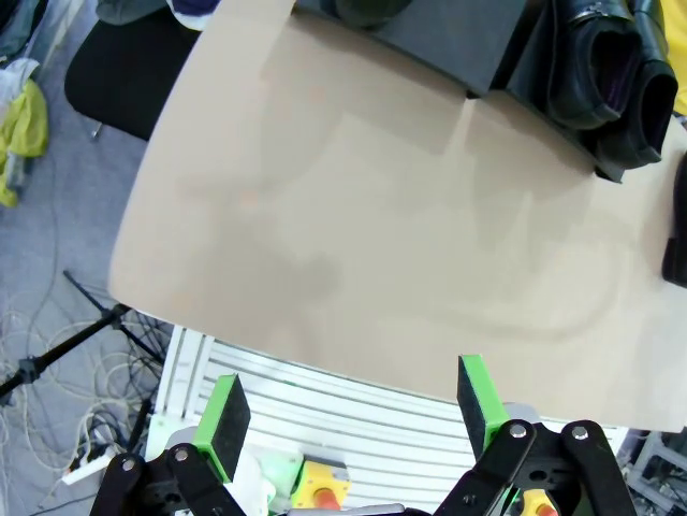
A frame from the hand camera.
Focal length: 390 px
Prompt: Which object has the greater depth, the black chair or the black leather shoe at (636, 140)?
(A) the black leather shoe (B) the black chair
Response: B

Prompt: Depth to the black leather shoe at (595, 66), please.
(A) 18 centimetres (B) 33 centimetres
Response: B

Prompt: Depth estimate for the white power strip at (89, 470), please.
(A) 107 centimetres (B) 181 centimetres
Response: A

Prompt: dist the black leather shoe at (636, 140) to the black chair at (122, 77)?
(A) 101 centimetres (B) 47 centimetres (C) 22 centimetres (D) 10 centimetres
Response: A

